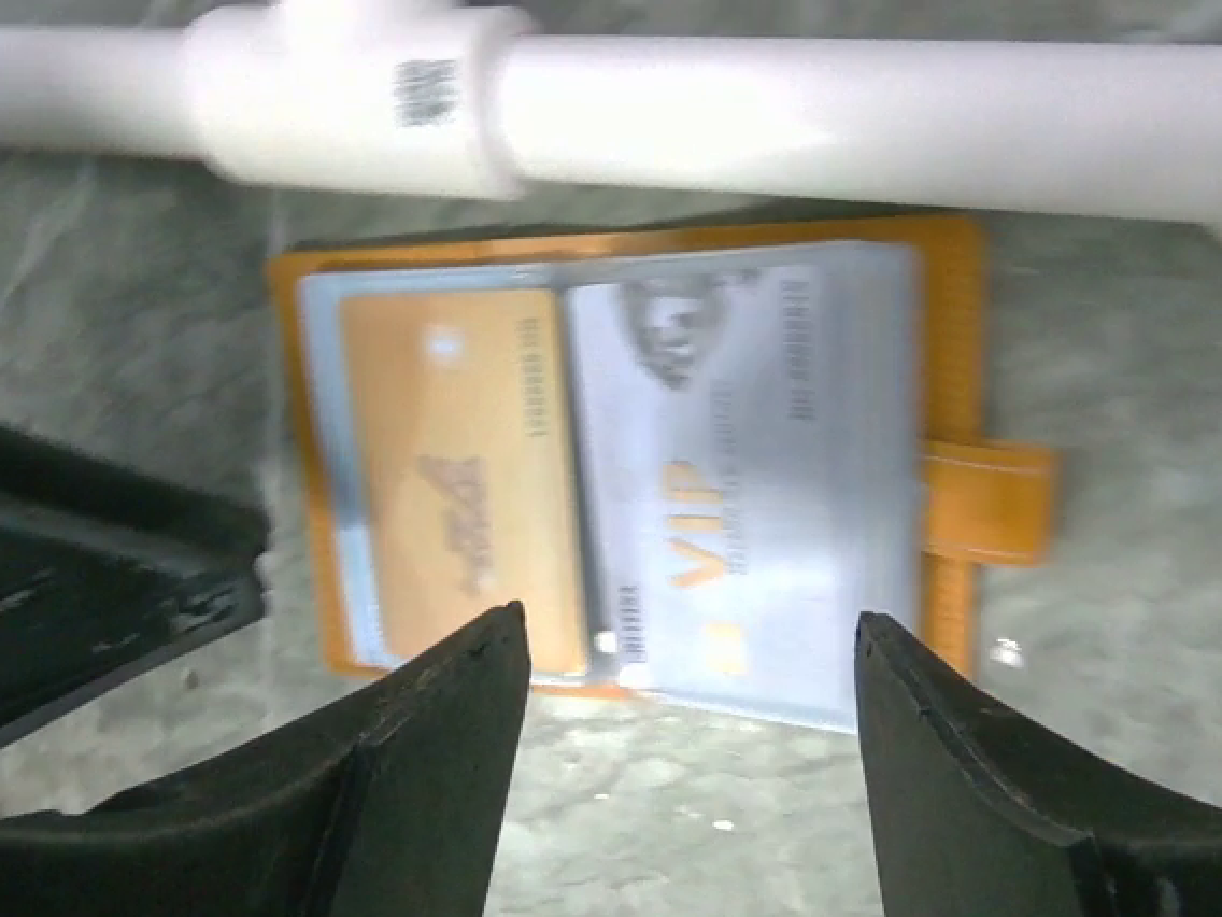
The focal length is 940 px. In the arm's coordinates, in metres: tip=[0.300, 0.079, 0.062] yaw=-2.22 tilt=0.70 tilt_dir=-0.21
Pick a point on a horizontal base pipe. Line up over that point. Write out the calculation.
Horizontal base pipe: at (870, 97)
Going straight down, the gripper lands at: (765, 556)
Error right in the image ≈ 0.021 m
Error up in the image ≈ 0.082 m
Image right, in the arm's axes = (cos(yaw), sin(yaw)) = (cos(-2.22), sin(-2.22)) = (-0.605, -0.797)
Image up, in the arm's axes = (-sin(yaw), cos(yaw)) = (0.797, -0.605)
Move = error right × image right + error up × image up = 0.021 × (-0.605, -0.797) + 0.082 × (0.797, -0.605) = (0.053, -0.066) m
Goal = tip + move = (0.300, 0.079) + (0.053, -0.066) = (0.353, 0.013) m
Distance to move = √(0.053² + (-0.066)²) = 0.085 m
Already lined up (within 0.02 m)? 0.085 ≥ 0.02, so no
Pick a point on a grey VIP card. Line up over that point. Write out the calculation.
Grey VIP card: at (751, 494)
Going straight down, the gripper lands at: (765, 556)
Error right in the image ≈ -0.003 m
Error up in the image ≈ 0.013 m
Image right, in the arm's axes = (cos(yaw), sin(yaw)) = (cos(-2.22), sin(-2.22)) = (-0.605, -0.797)
Image up, in the arm's axes = (-sin(yaw), cos(yaw)) = (0.797, -0.605)
Move = error right × image right + error up × image up = -0.003 × (-0.605, -0.797) + 0.013 × (0.797, -0.605) = (0.012, -0.005) m
Goal = tip + move = (0.300, 0.079) + (0.012, -0.005) = (0.312, 0.074) m
Distance to move = √(0.012² + (-0.005)²) = 0.013 m
Already lined up (within 0.02 m)? 0.013 < 0.02, so yes
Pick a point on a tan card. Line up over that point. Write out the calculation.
Tan card: at (450, 474)
Going straight down, the gripper lands at: (765, 556)
Error right in the image ≈ -0.073 m
Error up in the image ≈ 0.012 m
Image right, in the arm's axes = (cos(yaw), sin(yaw)) = (cos(-2.22), sin(-2.22)) = (-0.605, -0.797)
Image up, in the arm's axes = (-sin(yaw), cos(yaw)) = (0.797, -0.605)
Move = error right × image right + error up × image up = -0.073 × (-0.605, -0.797) + 0.012 × (0.797, -0.605) = (0.054, 0.051) m
Goal = tip + move = (0.300, 0.079) + (0.054, 0.051) = (0.354, 0.130) m
Distance to move = √(0.054² + 0.051²) = 0.074 m
Already lined up (within 0.02 m)? 0.074 ≥ 0.02, so no
